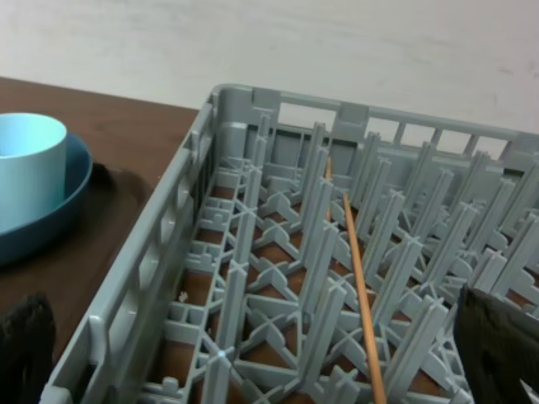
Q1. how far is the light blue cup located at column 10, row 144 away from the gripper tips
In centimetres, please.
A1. 31.4

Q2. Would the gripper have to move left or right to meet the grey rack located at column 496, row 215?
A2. right

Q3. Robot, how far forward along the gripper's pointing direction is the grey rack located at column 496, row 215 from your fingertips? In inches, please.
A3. 10.4

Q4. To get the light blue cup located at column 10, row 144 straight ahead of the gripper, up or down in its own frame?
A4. down

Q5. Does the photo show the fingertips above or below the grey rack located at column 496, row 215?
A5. below

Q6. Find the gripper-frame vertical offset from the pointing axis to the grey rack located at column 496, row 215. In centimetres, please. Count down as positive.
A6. 12.4

